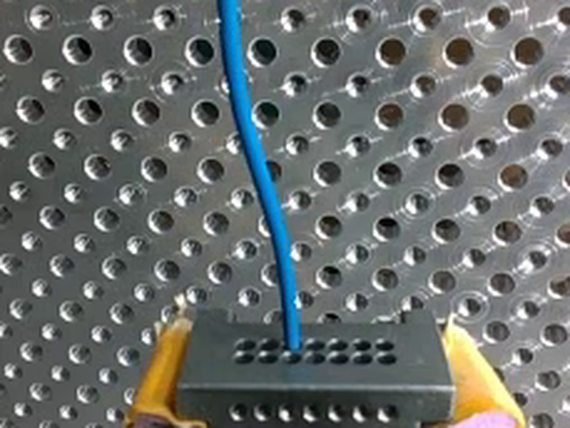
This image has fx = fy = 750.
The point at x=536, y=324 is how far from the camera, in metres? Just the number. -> 0.264
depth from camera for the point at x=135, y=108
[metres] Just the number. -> 0.251
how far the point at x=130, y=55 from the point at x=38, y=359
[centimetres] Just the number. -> 13.5
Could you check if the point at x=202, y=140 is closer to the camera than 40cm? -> yes
